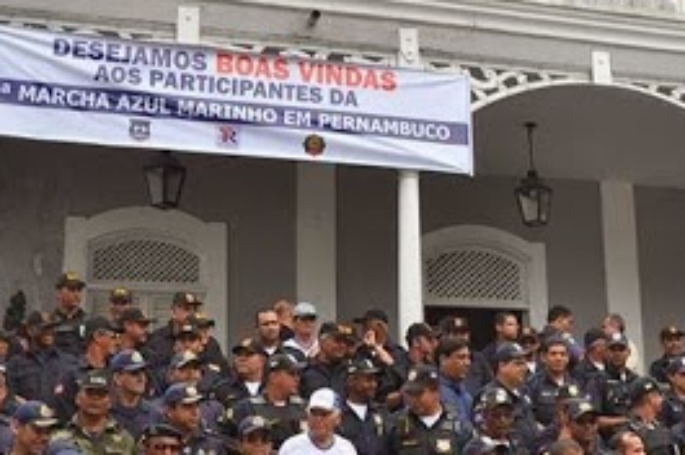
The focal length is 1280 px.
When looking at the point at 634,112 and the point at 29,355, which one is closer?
the point at 29,355

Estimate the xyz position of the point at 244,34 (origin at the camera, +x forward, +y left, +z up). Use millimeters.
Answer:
(11714, 882, 1750)

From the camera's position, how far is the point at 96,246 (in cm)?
1370

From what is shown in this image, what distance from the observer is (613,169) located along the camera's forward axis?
50.6 feet

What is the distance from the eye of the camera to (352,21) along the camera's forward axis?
1196cm

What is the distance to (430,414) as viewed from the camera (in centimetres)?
801

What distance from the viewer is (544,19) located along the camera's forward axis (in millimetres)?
12325

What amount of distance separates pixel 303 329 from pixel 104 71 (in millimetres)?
2909

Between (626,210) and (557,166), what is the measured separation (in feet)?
3.85

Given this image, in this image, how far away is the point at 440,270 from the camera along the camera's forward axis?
15.1 m

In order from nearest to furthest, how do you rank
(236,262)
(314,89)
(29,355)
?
1. (29,355)
2. (314,89)
3. (236,262)

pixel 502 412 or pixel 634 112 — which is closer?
pixel 502 412

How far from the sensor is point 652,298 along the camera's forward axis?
51.6 feet

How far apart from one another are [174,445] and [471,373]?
3.38 meters

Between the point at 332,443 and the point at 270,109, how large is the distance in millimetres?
4399

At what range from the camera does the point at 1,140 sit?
43.1 ft

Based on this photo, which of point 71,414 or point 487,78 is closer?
point 71,414

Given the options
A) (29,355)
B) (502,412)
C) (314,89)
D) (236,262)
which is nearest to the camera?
(502,412)

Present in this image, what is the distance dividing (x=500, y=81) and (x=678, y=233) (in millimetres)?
4906

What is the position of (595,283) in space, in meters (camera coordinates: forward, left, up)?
(15.50, -3.11, -0.68)

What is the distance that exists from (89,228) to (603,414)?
6271 millimetres

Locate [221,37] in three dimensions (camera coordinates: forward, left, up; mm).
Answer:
(11657, 1084, 1715)

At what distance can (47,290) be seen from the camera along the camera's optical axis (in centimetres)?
1349
